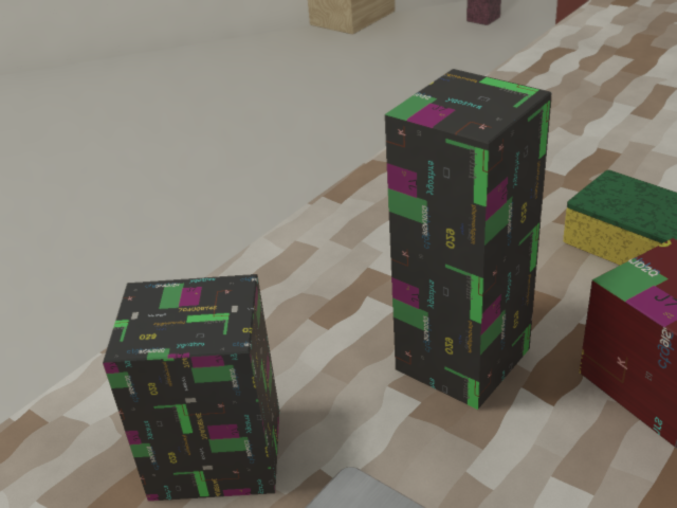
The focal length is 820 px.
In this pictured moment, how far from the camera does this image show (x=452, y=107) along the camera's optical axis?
17.38 inches

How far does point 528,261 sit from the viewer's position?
0.505m

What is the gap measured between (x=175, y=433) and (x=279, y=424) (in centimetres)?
9.2

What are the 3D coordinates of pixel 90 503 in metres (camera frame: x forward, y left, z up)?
(0.483, 0.146, -0.146)

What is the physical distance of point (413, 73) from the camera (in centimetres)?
273.2

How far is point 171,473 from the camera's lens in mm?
466

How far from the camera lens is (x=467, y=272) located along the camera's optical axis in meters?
0.463

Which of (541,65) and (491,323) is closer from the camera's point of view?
(491,323)

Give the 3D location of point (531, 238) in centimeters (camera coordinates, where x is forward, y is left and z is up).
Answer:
(49.6, -11.6, 0.9)

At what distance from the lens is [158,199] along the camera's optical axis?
2.197 meters

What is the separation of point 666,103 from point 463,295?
481 millimetres

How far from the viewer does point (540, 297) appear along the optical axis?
0.604 metres

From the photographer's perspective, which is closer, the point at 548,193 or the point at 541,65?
the point at 548,193

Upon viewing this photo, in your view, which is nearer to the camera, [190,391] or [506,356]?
[190,391]

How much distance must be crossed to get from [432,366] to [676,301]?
15.2 cm

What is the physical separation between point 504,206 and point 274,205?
170.4 centimetres

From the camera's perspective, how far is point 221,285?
18.07 inches
